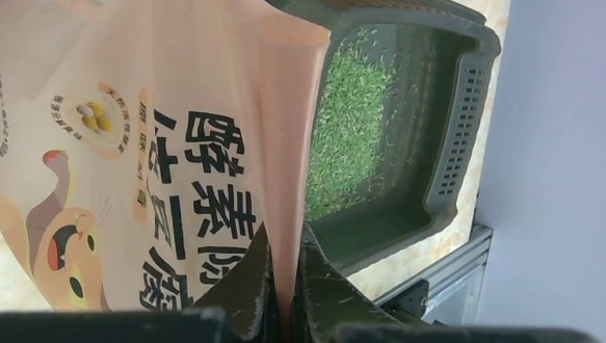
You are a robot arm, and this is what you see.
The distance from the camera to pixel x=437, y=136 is 20.9 inches.
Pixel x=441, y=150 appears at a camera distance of 20.0 inches.
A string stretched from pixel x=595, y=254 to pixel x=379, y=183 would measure 16.9 inches.
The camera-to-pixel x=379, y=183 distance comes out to 22.2 inches.
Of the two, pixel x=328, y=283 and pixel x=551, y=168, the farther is pixel x=551, y=168.
